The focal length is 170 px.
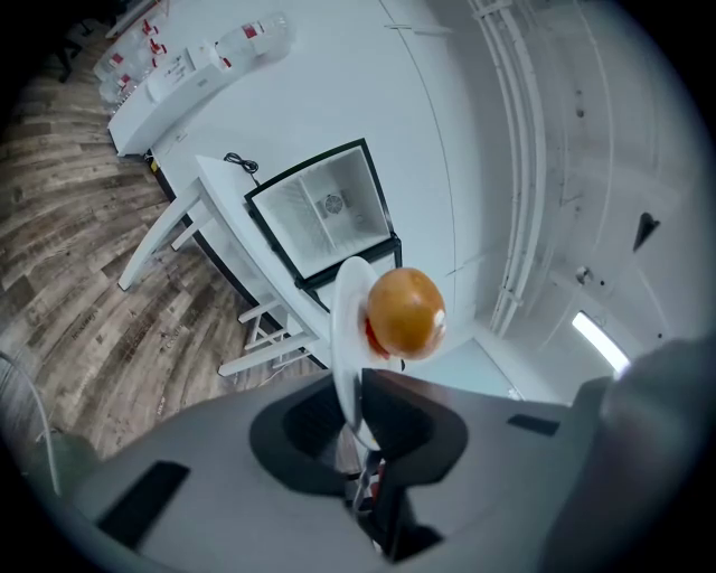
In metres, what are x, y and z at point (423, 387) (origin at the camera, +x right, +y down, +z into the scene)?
(0.033, 0.051, 0.073)

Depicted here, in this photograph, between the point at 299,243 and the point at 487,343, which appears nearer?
the point at 299,243

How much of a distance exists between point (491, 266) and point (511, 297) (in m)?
0.540

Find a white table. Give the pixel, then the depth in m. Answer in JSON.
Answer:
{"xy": [228, 224], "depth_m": 0.409}

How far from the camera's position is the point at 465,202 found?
142.7 centimetres

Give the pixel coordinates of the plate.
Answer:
(346, 319)

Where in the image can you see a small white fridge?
(323, 214)

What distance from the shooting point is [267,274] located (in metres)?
0.520

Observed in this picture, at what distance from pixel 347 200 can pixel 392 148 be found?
753mm

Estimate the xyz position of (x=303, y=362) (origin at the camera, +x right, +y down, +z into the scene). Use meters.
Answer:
(-0.603, 0.863, 1.774)

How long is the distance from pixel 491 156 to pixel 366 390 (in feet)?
7.353

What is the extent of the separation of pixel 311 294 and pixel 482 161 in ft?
6.526

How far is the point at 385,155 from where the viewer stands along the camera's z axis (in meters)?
1.062

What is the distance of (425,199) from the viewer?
1.333m

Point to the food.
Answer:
(404, 311)

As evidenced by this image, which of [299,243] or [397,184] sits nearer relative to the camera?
[299,243]

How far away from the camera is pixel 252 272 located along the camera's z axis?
48.57 inches

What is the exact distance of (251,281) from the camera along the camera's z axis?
4.177 ft

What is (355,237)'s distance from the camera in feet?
2.620

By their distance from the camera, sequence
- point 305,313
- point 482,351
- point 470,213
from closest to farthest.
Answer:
point 305,313 → point 470,213 → point 482,351

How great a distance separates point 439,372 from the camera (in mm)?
2308
